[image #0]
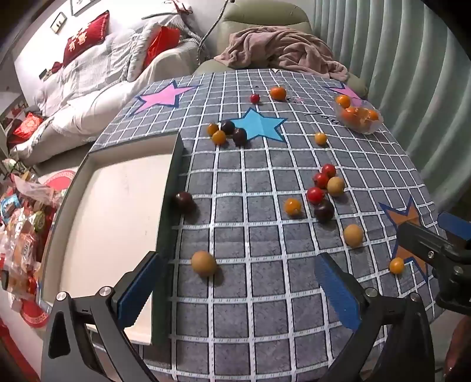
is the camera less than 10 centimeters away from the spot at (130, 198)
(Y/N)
N.
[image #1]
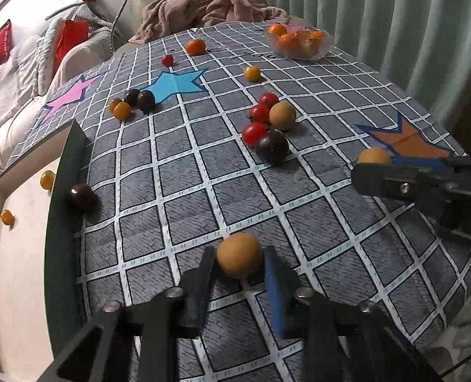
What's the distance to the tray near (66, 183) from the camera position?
Depth: 15.3 centimeters.
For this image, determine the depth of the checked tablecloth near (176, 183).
Roughly 16.5 centimeters.
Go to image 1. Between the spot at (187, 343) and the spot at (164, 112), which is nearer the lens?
The spot at (187, 343), it seems.
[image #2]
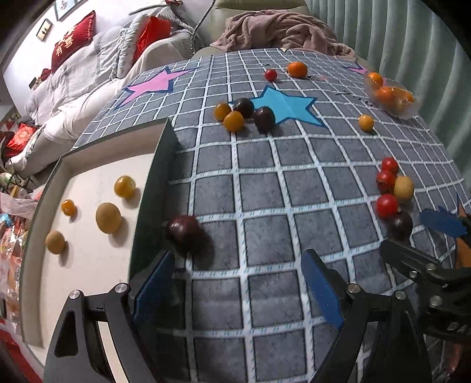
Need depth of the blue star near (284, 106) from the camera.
It's about 21.6 centimeters away.
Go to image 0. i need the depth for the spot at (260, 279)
About 17.2 centimeters.
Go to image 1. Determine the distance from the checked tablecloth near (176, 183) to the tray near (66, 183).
Close to 11.3 centimeters.
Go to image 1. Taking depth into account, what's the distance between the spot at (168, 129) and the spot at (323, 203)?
Around 16.5 centimeters.
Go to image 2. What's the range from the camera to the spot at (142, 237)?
That's 11.0 centimeters.
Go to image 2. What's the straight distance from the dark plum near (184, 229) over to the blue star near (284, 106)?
About 20.3 centimeters.
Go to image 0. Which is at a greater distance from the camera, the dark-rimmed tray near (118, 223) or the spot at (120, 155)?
Probably the spot at (120, 155).
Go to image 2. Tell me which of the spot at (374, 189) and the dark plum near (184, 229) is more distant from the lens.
The spot at (374, 189) is the more distant one.
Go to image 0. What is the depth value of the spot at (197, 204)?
22.5 centimeters, roughly.
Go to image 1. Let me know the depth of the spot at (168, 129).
About 20.8 centimeters.
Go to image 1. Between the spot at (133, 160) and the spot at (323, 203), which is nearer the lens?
The spot at (323, 203), by the look of it.
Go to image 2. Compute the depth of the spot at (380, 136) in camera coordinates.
17.7 centimeters, roughly.
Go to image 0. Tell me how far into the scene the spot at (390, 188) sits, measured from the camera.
Around 22.8 centimeters.
